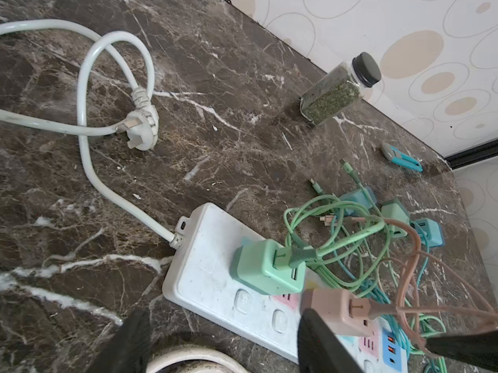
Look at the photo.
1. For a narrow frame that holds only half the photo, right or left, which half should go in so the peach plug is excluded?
Left.
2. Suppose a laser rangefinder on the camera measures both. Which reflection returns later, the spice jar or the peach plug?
The spice jar.
